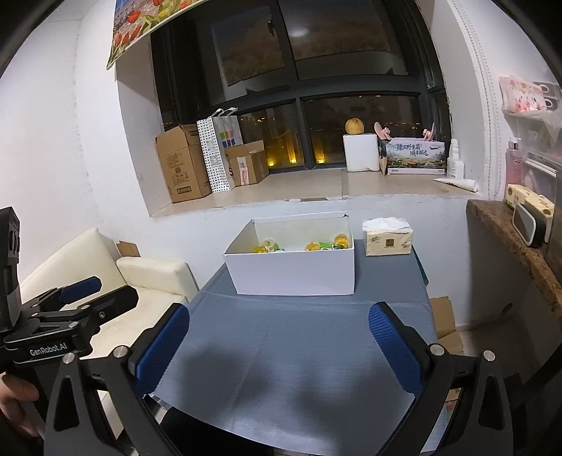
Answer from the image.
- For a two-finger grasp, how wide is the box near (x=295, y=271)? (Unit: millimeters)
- roughly 278 mm
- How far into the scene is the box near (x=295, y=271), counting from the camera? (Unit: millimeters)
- Close to 448 mm.
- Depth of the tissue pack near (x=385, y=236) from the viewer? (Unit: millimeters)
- Somewhere near 515 mm.
